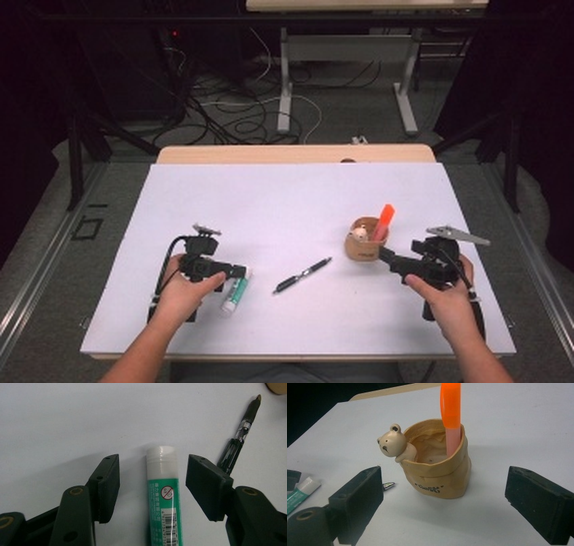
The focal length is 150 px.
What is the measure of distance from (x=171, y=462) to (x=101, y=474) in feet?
0.192

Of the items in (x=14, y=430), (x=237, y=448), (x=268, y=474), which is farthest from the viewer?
(x=268, y=474)

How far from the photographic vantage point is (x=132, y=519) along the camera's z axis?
0.119 metres

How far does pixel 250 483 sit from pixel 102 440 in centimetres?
17.7

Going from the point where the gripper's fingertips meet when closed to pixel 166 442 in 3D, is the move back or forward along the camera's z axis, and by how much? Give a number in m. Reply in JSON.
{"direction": "forward", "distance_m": 0.030}

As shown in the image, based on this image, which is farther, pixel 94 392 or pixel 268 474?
pixel 268 474

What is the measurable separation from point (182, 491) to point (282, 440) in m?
0.190

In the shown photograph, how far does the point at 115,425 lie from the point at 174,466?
0.200 ft

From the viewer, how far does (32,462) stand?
10.1cm

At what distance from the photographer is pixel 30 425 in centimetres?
10.4

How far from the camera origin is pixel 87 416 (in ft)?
0.392

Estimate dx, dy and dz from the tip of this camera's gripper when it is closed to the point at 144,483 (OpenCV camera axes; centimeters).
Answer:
(-0.9, 1.0, 1.6)

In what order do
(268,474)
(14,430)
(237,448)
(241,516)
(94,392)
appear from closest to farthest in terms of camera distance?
(241,516)
(14,430)
(94,392)
(237,448)
(268,474)

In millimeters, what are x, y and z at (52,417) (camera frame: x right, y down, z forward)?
(-68, -35, 110)

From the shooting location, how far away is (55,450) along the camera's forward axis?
0.107 metres

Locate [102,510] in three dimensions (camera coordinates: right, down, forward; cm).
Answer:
(-2.0, 2.3, 7.2)

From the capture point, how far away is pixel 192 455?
0.104 meters

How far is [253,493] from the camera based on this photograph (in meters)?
0.069

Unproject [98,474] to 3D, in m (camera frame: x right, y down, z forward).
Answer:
(-0.023, 0.005, 0.076)

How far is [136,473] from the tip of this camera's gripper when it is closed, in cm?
2.2

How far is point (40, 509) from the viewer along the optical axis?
9.9cm

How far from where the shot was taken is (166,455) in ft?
0.374

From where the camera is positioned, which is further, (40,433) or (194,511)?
(194,511)

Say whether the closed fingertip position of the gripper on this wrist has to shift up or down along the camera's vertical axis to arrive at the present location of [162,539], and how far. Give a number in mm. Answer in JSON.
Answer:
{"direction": "down", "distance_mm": 48}

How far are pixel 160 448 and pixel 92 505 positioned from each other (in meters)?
0.066

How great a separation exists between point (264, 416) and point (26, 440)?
0.917 feet
